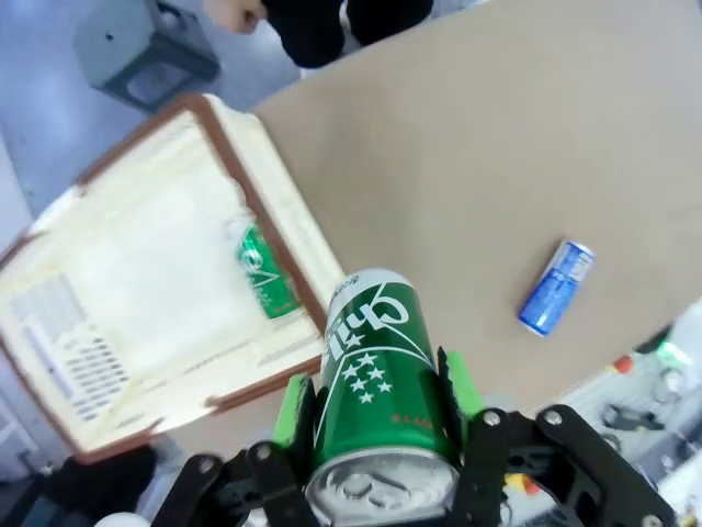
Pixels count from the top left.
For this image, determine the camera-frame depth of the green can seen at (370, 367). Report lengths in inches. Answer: 4.8 in
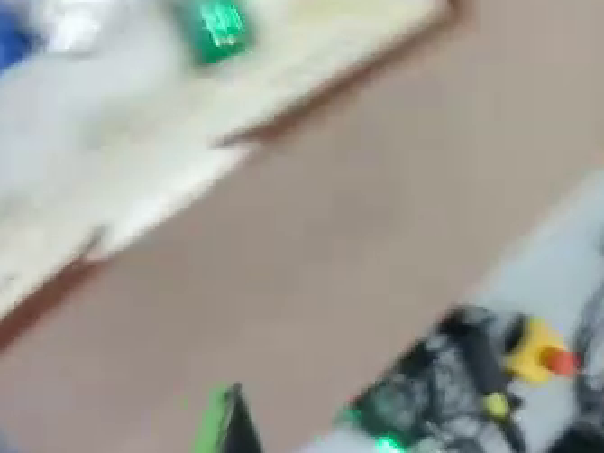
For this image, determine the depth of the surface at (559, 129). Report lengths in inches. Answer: 26.9 in
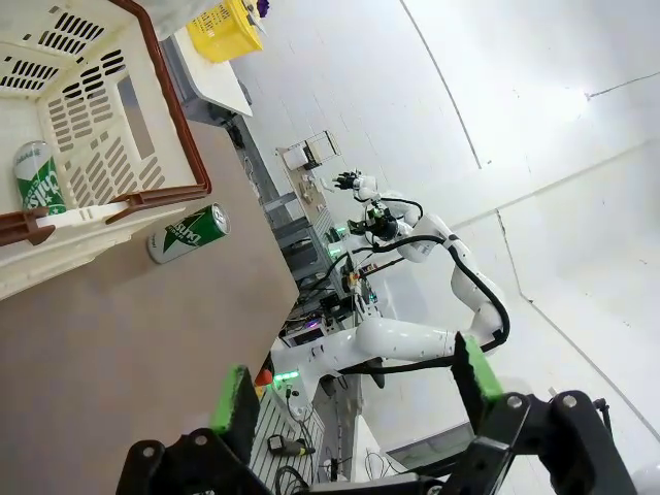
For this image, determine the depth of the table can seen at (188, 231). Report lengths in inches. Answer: 21.2 in
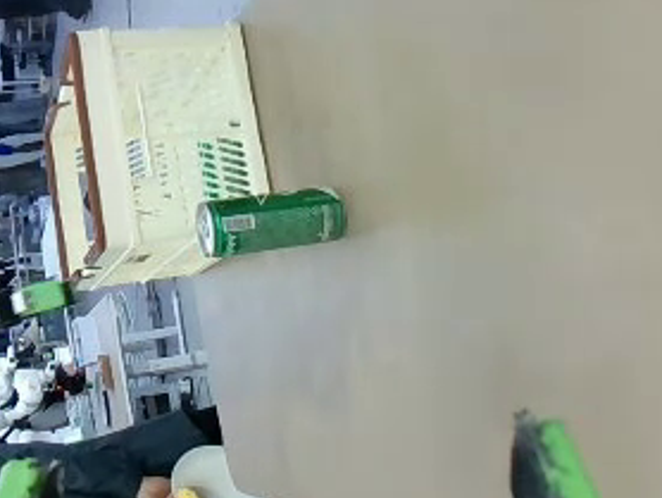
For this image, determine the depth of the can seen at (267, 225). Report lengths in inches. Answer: 28.0 in
